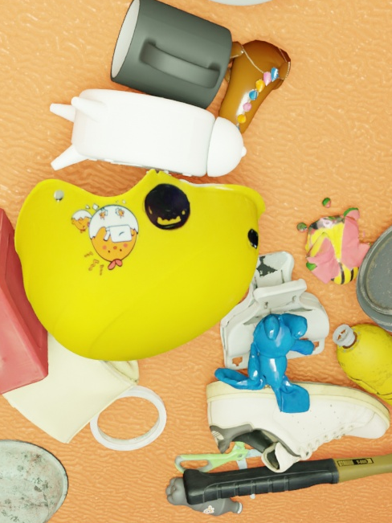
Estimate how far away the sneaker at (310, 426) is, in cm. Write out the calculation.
Opposite edges: (208, 424), (389, 425)
Actual span parallel to the image plane ≈ 21.8 cm
Span in pixels = sqrt((389 - 208)^2 + (425 - 424)^2) = 181 px
Focal length ≈ 740 px
Distance = focal length * actual span / span in pixels = 740 * 21.8 / 181 = 89.1 cm
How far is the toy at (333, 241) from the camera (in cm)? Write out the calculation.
Opposite edges: (326, 216), (345, 283)
Actual span parallel to the image plane ≈ 7.8 cm
Span in pixels = sqrt((345 - 326)^2 + (283 - 216)^2) = 70 px
Distance = focal length * actual span / span in pixels = 740 * 7.8 / 70 = 82.5 cm
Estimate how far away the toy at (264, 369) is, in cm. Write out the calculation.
Opposite edges: (216, 377), (306, 319)
Actual span parallel to the image plane ≈ 11.5 cm
Span in pixels = sqrt((306 - 216)^2 + (377 - 319)^2) = 107 px
Distance = focal length * actual span / span in pixels = 740 * 11.5 / 107 = 79.5 cm
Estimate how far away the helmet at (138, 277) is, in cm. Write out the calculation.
Opposite edges: (15, 252), (258, 252)
Actual span parallel to the image plane ≈ 22.6 cm
Span in pixels = 258 - 15 = 243 px
Distance = focal length * actual span / span in pixels = 740 * 22.6 / 243 = 68.8 cm
